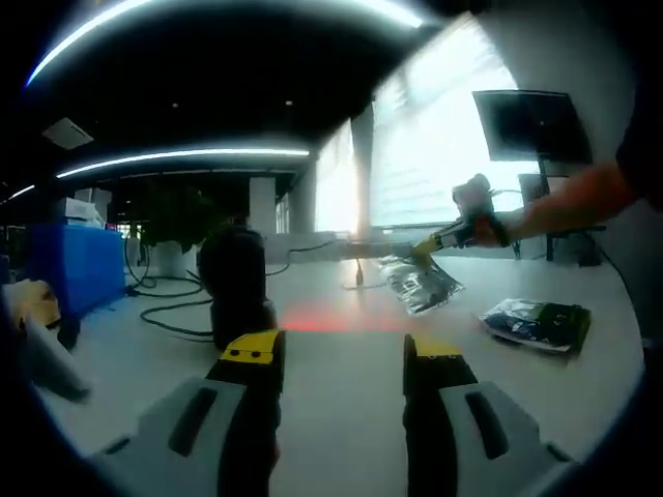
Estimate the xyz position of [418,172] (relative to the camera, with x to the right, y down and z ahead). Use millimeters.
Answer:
(754, -736, 1908)

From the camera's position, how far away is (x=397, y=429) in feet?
0.383

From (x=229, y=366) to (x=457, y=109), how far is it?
77.88 inches

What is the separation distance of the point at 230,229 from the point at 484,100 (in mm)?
1217

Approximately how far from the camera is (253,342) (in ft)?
0.315

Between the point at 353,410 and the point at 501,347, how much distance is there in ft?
0.614

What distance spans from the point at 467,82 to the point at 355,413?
1991 millimetres

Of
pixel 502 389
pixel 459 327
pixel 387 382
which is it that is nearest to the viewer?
pixel 502 389

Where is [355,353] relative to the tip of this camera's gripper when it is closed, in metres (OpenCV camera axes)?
(0.023, 0.075, 0.120)

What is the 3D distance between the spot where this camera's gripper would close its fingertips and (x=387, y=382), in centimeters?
11.3

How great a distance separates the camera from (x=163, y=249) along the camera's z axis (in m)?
0.548

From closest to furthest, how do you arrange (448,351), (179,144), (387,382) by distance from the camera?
(448,351) < (387,382) < (179,144)

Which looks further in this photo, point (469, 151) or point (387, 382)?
point (469, 151)

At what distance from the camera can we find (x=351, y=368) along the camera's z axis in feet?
0.705

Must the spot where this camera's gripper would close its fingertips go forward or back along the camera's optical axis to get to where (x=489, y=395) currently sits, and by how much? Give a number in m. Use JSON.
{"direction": "back", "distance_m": 0.072}

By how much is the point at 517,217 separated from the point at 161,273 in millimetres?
1001

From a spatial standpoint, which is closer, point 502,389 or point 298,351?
point 502,389

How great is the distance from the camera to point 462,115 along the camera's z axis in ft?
4.226

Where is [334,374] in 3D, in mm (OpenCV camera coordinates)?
(-5, 130, 203)

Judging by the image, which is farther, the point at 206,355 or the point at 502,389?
the point at 206,355

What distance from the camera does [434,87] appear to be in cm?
143.4

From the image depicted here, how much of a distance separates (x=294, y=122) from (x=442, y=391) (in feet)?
10.644

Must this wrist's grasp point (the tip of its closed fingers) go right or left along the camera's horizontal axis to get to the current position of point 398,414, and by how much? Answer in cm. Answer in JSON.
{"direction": "right", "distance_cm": 5.0}

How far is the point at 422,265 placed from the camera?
1.368ft

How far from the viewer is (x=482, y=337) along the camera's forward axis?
0.748 feet

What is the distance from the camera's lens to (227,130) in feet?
7.933

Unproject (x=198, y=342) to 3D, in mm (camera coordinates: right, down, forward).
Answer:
(-180, 119, 222)
